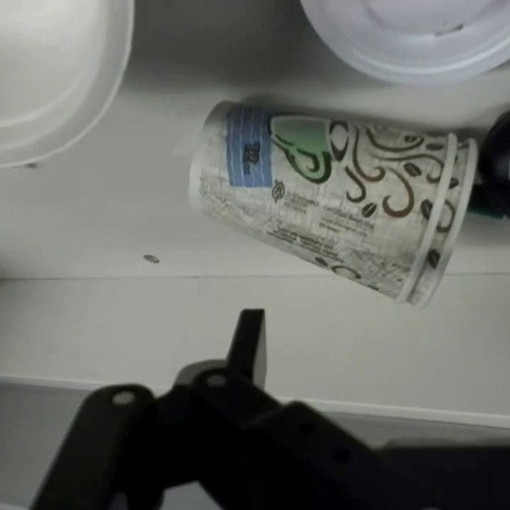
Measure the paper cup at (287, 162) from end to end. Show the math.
True span: about 11.7 cm
Edges: (203, 129), (437, 223)
Span in the image = sqrt((437 - 203)^2 + (223 - 129)^2) = 252 px
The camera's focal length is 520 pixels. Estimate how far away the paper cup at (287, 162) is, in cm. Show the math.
Distance from the camera = focal length * true span / span in the image = 520 * 11.7 / 252 = 24.1 cm
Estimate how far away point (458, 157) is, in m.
0.235
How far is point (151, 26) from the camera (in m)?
0.241
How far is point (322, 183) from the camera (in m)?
0.238
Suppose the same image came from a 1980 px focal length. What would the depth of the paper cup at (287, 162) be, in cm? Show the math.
Distance from the camera = focal length * true span / span in the image = 1980 * 11.7 / 252 = 91.9 cm
